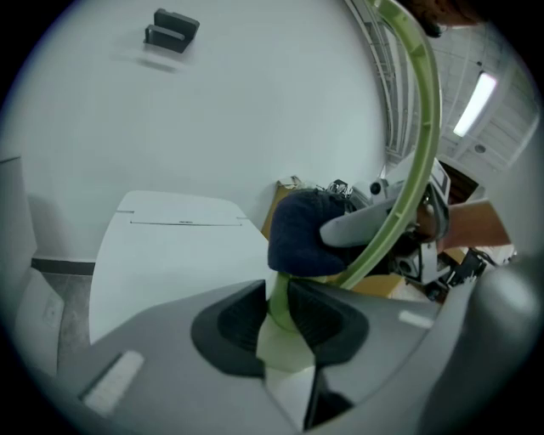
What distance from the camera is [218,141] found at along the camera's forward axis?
47.7 cm

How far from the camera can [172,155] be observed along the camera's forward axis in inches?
15.27

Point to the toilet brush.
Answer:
(423, 144)

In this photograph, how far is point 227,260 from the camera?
0.259 metres

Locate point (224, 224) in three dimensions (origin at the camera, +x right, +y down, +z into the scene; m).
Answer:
(-0.151, 0.023, 0.372)

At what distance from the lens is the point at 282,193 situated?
2.579 ft

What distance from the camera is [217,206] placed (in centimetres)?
45.4

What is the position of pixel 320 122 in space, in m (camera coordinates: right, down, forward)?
(0.322, -0.674, 0.766)

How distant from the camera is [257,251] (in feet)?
1.069

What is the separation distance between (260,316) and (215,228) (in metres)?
0.286

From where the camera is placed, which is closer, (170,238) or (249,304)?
(249,304)

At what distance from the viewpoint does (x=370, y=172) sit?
6.473 ft

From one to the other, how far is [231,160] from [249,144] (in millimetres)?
117

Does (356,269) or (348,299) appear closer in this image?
(348,299)

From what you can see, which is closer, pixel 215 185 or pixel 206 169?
pixel 206 169

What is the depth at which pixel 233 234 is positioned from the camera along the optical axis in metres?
0.350

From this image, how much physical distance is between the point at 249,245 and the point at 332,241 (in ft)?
0.877

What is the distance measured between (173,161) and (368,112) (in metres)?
2.081
